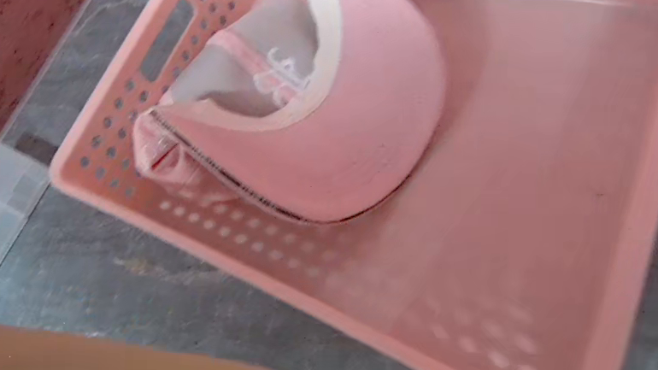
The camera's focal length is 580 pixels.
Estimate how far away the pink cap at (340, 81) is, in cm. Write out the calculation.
True size ≈ 15.6 cm
Edge pixels: (235, 187), (415, 7)
Size in the image = √((415 − 235)² + (187 − 7)²) = 255 px
Depth = focal length × true size ÷ size in the image = 580 × 15.6 ÷ 255 = 35.5 cm
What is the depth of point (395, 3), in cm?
37.4
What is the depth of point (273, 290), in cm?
28.2
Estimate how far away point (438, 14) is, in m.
0.412
